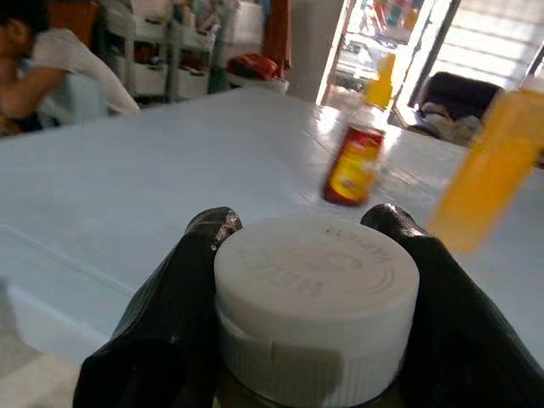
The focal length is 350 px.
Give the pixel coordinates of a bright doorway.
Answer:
(373, 42)

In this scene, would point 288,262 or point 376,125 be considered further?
point 376,125

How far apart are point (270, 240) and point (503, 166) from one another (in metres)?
0.309

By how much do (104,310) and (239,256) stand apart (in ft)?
0.535

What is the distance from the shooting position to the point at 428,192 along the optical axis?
490 millimetres

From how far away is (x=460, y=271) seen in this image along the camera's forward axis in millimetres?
65

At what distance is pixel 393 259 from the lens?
2.53 inches

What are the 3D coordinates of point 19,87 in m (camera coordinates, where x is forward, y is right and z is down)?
(0.867, -0.637, -0.282)

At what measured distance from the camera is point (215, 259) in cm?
6.5

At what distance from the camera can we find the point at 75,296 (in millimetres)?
197

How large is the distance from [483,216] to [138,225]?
0.998 ft

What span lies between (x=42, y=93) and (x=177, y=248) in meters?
1.057

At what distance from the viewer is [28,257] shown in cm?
21.4

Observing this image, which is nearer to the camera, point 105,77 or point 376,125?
point 376,125

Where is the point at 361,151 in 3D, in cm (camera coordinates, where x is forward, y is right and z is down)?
(34.0, 8.9, -4.8)

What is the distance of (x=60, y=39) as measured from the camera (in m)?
0.950

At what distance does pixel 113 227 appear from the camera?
260 mm

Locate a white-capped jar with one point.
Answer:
(316, 316)

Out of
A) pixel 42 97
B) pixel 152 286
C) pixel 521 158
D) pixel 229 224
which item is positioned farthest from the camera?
pixel 42 97
